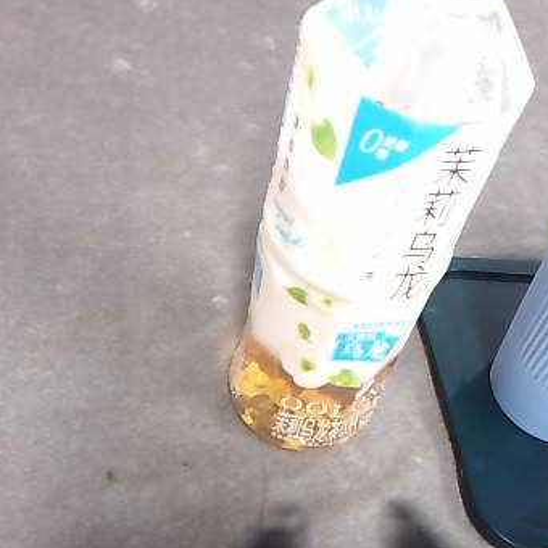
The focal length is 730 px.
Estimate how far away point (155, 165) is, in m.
0.38
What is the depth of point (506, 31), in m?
0.19
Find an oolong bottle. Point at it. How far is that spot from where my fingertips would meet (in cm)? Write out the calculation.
Where the fingertips would meet: pixel (351, 524), depth ≈ 12.3 cm
Oolong bottle: pixel (374, 220), depth ≈ 20.3 cm
Forward = object depth − fingertip depth = 20.3 − 12.3 = 8.0 cm
Right of the fingertips ≈ 0.7 cm
Down from the fingertips ≈ -6.6 cm
Straight-line distance = √(forward² + right² + down²) = √(8.0² + 0.7² + (-6.6)²) = 10.4 cm
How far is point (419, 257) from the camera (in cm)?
22.2
